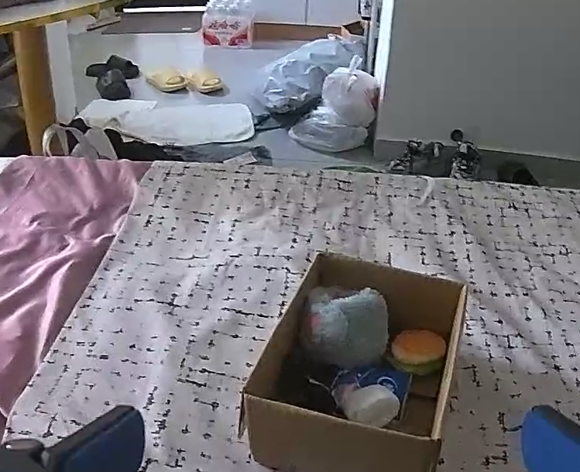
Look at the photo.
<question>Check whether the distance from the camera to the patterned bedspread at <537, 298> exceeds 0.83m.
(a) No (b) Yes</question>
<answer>a</answer>
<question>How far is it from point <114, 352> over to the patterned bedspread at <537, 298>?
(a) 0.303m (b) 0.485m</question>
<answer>b</answer>
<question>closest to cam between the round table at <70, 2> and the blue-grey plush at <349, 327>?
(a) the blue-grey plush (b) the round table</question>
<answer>a</answer>
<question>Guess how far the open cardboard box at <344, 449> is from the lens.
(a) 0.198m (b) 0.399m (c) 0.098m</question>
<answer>b</answer>
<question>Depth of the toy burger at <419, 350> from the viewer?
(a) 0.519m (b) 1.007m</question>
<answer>a</answer>
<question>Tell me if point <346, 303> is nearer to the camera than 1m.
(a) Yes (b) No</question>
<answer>a</answer>
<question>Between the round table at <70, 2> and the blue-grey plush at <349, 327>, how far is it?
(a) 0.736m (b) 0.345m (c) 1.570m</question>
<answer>a</answer>
